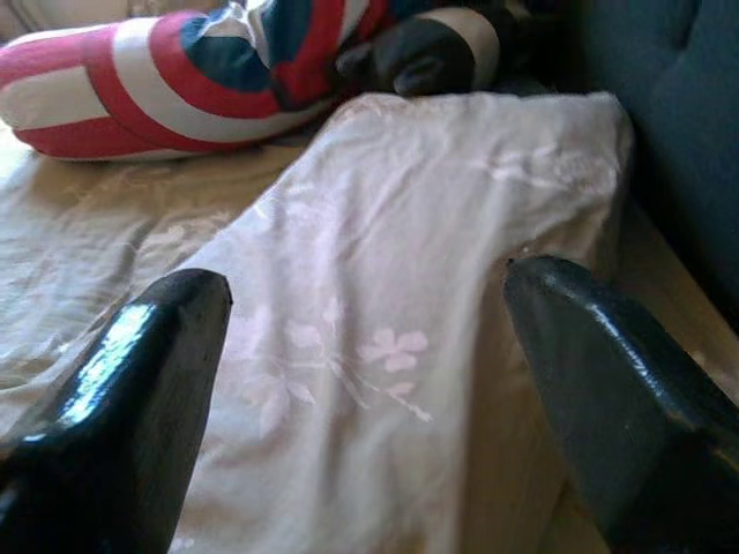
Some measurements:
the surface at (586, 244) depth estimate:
0.369 meters
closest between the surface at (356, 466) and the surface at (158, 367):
the surface at (158, 367)
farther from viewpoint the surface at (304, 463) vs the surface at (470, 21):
the surface at (470, 21)
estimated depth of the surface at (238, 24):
0.652 meters
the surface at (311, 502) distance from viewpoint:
0.230 meters
